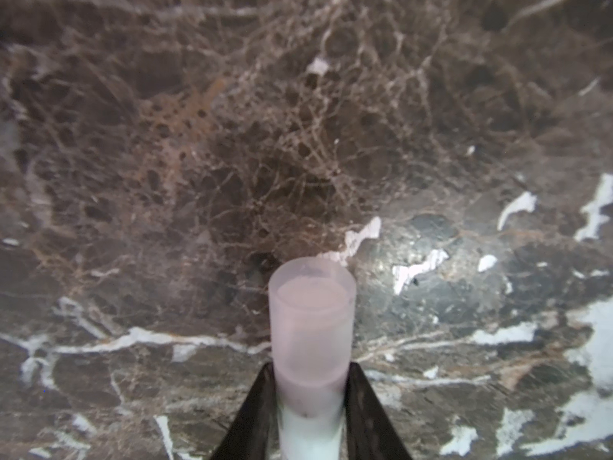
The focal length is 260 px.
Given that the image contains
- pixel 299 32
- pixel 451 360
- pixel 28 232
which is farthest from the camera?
pixel 451 360

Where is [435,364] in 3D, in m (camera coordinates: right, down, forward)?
(0.053, 0.052, 0.106)

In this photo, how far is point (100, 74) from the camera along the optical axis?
65 millimetres

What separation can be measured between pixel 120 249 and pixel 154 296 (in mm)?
19

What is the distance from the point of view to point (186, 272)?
8.9cm

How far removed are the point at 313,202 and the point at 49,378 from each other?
13.6 cm

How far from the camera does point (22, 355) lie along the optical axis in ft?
0.35

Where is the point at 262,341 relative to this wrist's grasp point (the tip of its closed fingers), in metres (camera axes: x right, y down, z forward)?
(-0.017, -0.010, 0.007)

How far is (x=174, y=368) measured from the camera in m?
0.11

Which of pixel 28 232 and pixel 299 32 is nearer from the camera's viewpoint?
pixel 299 32

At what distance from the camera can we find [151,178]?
0.08 m

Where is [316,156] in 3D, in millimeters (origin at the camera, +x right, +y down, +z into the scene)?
(3, -19, 73)

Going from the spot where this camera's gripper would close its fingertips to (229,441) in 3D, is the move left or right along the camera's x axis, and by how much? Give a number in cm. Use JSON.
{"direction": "left", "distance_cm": 1.8}

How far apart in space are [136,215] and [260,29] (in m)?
0.06

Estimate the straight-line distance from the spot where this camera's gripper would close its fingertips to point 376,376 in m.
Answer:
0.03

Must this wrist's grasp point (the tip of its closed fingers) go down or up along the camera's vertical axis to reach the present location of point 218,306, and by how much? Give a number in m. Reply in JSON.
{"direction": "up", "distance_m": 0.025}

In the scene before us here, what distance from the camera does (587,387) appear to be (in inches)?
4.32

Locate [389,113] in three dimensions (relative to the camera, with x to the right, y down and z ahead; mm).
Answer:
(22, -29, 68)

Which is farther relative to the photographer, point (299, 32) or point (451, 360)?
point (451, 360)

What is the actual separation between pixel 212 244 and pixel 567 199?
110 millimetres

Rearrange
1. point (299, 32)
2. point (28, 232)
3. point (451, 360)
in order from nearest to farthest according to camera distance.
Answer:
point (299, 32) < point (28, 232) < point (451, 360)

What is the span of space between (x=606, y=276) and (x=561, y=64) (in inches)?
2.79

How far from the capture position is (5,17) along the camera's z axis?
61 mm

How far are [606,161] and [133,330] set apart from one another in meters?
0.16

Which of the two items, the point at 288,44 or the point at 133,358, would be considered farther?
the point at 133,358

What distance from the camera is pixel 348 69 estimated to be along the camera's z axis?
6.4cm

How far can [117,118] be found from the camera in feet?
0.23
